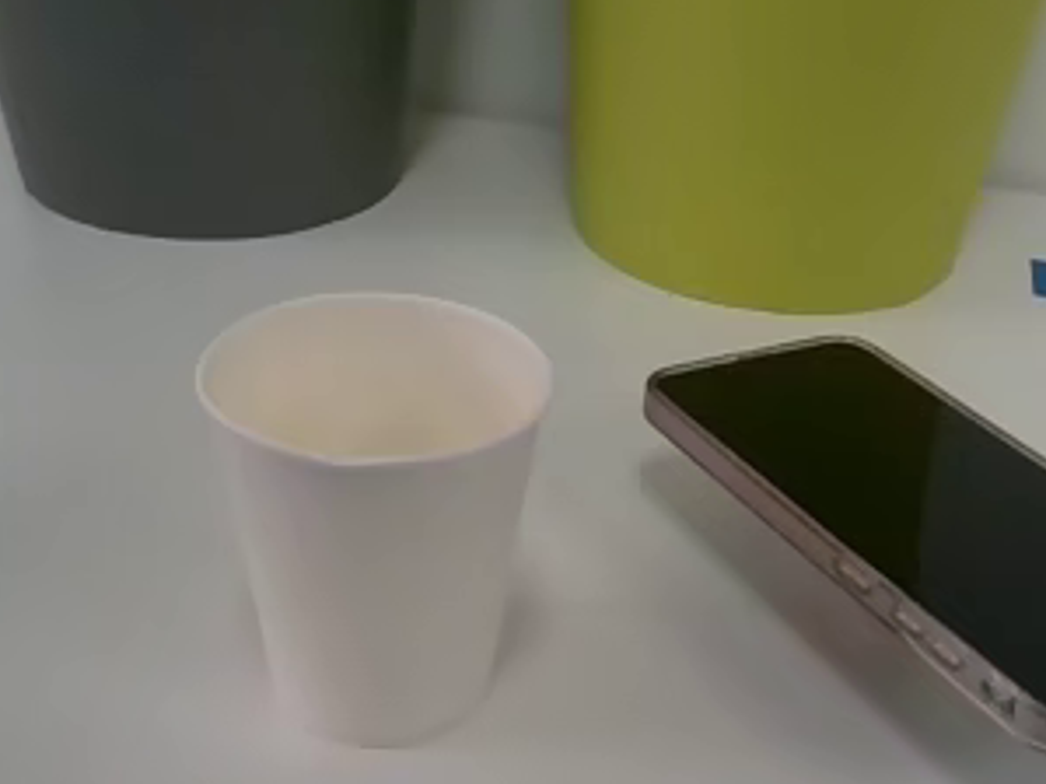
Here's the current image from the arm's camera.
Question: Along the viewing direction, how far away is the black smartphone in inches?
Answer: 13.0 inches

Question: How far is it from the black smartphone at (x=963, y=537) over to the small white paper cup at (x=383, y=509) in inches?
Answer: 5.8 inches

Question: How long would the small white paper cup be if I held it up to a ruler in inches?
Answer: 4.0 inches

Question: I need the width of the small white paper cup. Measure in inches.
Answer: 2.2 inches

